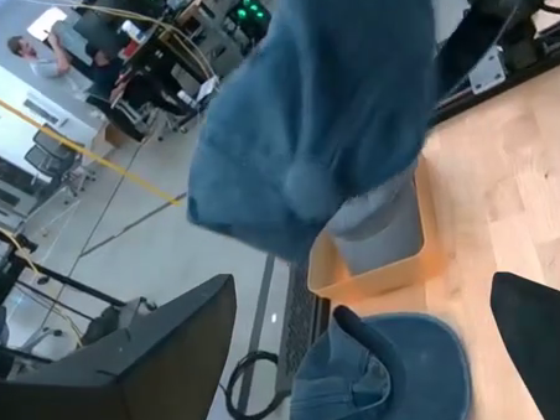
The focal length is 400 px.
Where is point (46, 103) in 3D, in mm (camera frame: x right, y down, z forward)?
(-2977, -1367, 5470)

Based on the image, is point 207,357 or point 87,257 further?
point 87,257

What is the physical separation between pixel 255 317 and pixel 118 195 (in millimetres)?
3764

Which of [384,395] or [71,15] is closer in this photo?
[384,395]

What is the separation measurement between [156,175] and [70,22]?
171.6 cm

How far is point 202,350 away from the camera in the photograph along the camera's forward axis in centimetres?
8.7

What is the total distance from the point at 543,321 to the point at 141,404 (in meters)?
0.08

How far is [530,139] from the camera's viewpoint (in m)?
0.51

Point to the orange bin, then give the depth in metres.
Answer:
[374,268], 0.542 metres

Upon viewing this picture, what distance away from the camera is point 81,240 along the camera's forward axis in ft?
17.09

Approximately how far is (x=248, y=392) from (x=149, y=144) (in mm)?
4524

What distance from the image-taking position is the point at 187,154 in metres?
4.39

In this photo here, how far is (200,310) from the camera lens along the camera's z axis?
0.284ft

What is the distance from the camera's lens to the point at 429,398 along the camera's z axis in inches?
16.25

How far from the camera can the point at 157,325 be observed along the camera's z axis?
78 mm

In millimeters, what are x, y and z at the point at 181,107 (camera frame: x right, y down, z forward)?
(-1162, -1230, 4959)

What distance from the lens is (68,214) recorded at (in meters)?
5.96

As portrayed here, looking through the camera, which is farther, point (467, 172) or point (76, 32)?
point (76, 32)
